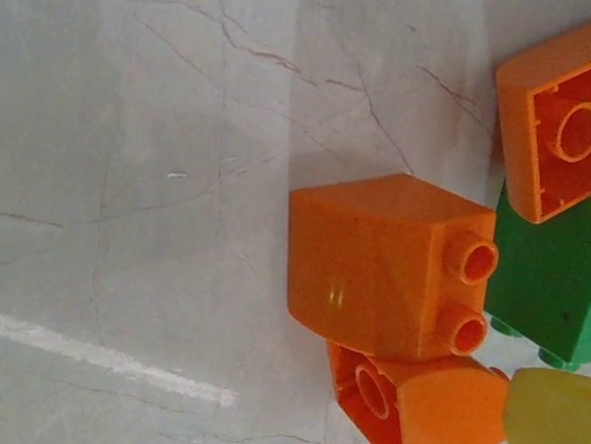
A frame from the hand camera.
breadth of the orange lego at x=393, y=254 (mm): 43
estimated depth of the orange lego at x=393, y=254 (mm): 107
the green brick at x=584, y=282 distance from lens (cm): 12.3
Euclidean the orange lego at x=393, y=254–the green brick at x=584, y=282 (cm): 5.2
